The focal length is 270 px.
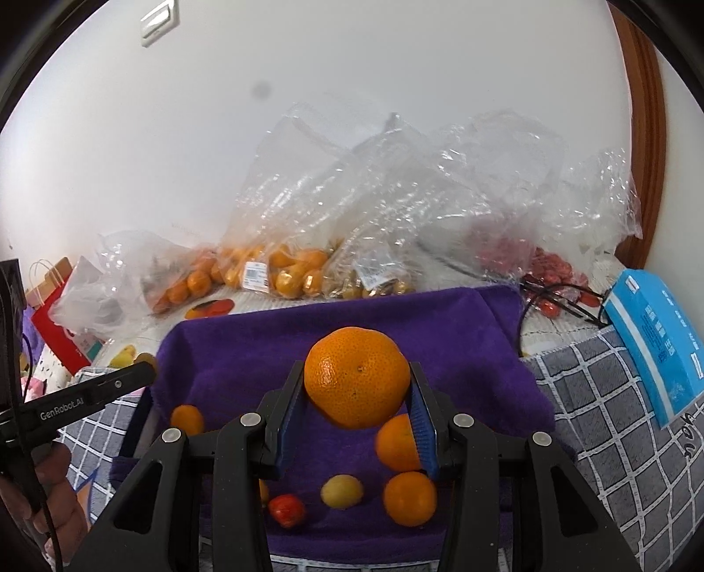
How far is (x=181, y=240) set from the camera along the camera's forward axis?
424 millimetres

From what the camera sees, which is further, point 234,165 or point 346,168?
point 234,165

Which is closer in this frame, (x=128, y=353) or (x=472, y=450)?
(x=472, y=450)

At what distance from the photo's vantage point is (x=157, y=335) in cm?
31.3

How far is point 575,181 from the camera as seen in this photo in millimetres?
270

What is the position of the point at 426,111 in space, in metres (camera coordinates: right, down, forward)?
(0.089, -0.245, 0.281)

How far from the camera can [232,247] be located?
36.5 cm

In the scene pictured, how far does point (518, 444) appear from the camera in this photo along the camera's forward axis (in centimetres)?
6.6

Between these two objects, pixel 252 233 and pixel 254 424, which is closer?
pixel 254 424

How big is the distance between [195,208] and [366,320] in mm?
357

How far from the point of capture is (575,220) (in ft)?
0.832

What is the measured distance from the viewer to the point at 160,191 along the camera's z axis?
36.3 cm

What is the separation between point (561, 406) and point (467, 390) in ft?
0.285

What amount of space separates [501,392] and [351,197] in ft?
0.838

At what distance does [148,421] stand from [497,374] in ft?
1.020

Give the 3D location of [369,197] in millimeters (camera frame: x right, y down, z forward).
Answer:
(14, -113, 285)

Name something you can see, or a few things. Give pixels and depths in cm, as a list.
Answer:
- white wall (351,83): 26.5 cm
- large orange (357,376): 9.6 cm

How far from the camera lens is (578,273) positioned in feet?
0.822
